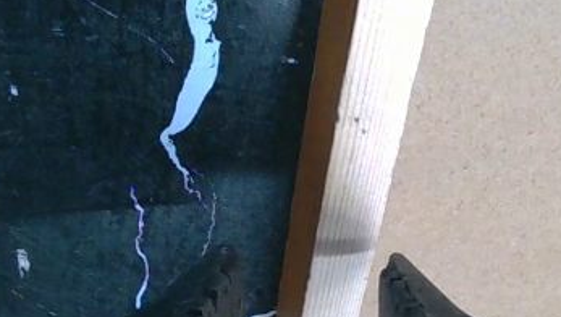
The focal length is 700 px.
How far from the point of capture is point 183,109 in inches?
5.91

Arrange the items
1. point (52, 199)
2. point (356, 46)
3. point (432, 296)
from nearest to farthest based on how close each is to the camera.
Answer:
point (432, 296) < point (356, 46) < point (52, 199)

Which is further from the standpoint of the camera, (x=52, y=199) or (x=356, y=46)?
(x=52, y=199)

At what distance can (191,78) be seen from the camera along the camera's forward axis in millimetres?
147

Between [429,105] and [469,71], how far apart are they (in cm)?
1.1

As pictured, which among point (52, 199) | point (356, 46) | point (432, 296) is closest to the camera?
point (432, 296)

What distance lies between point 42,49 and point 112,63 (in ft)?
0.04

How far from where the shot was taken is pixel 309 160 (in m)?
0.16

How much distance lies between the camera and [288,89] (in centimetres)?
15.3

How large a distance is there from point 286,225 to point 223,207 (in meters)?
0.02

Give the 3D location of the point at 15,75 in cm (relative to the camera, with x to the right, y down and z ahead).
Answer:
(-5.1, -1.6, 13.9)

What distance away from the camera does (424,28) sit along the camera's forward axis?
136 mm

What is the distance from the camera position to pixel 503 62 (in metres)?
0.15

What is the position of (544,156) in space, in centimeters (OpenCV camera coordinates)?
(6.4, -0.1, 16.6)

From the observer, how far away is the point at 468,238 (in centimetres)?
17.5

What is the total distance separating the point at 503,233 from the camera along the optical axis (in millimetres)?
177

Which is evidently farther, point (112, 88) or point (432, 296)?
point (112, 88)

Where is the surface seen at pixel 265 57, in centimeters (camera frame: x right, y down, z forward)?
(-0.3, -2.1, 14.7)

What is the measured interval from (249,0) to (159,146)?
38 millimetres

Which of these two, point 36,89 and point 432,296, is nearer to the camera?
point 432,296

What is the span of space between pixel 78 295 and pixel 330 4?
0.09 metres

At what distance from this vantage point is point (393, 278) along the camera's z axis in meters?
0.12
